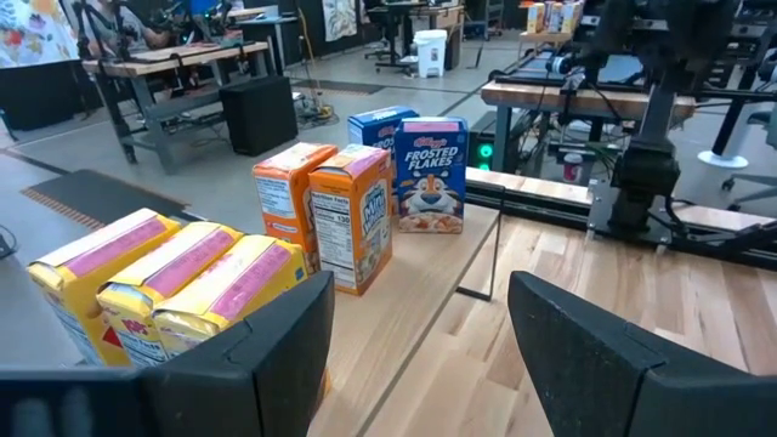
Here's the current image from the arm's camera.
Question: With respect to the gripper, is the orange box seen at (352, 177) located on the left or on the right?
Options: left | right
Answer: left

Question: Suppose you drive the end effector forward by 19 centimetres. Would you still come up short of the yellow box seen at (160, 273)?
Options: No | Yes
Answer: No

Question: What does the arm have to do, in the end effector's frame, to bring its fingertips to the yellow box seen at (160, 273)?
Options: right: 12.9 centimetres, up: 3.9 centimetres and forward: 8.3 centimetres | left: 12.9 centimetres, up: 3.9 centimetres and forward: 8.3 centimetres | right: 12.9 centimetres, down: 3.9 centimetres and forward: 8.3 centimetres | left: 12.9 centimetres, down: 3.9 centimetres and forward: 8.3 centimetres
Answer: left: 12.9 centimetres, down: 3.9 centimetres and forward: 8.3 centimetres

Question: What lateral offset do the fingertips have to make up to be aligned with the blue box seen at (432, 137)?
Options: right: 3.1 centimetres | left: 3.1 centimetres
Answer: right: 3.1 centimetres

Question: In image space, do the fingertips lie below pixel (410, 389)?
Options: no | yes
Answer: no

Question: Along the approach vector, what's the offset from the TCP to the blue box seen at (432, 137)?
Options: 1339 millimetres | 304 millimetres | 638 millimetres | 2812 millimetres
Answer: 304 millimetres

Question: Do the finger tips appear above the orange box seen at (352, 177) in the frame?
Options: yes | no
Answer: no

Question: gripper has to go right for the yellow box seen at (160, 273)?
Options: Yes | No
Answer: No

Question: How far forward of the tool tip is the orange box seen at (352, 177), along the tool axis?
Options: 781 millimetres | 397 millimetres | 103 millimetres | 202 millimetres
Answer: 202 millimetres

